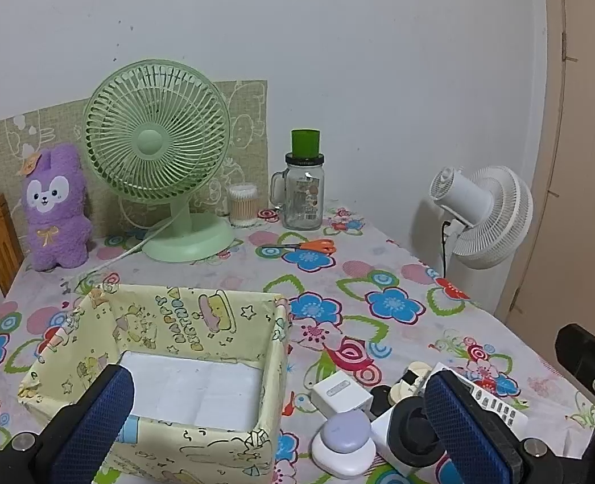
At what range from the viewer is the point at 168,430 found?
182mm

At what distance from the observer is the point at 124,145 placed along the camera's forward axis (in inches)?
16.61

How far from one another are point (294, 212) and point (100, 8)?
553 millimetres

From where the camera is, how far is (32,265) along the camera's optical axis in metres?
0.509

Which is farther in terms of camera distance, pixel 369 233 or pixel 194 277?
pixel 369 233

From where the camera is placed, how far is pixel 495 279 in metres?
1.318

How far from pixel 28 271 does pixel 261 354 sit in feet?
1.654

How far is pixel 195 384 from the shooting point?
31.8 cm

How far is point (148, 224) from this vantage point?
0.679 metres

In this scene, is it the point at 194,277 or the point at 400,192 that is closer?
the point at 194,277

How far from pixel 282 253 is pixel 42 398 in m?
0.444

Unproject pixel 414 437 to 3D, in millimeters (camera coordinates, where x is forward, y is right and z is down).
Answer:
(239, 97, 155)

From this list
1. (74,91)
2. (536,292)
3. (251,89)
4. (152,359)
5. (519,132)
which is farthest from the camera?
(536,292)

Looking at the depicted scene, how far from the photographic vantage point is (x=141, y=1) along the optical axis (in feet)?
1.605

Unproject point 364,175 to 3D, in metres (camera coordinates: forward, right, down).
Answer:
(0.851, 0.168, -0.167)

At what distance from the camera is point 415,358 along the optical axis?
36.3cm

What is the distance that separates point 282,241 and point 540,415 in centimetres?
49.1

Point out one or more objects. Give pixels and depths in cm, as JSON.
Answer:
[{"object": "purple plush bunny", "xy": [55, 206], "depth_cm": 49.4}, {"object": "green desk fan", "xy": [160, 160], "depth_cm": 44.1}, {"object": "yellow fabric box", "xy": [172, 382], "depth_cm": 31.6}, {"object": "green lid", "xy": [306, 144], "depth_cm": 60.9}]
